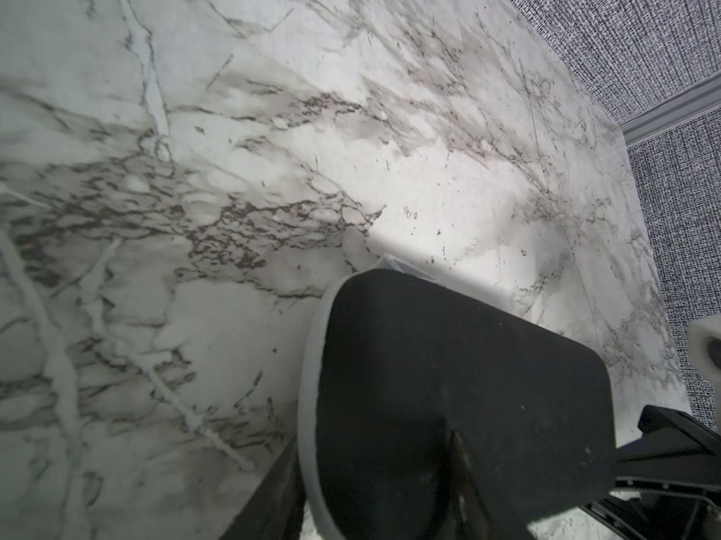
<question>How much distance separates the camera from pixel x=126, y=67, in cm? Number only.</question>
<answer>10.3</answer>
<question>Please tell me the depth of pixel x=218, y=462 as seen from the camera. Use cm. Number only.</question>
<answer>9.4</answer>
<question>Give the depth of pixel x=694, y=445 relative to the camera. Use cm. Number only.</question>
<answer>15.2</answer>
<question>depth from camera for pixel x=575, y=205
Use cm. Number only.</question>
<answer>32.9</answer>
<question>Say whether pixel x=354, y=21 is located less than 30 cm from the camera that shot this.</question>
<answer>yes</answer>
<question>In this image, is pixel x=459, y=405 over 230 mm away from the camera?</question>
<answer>no</answer>
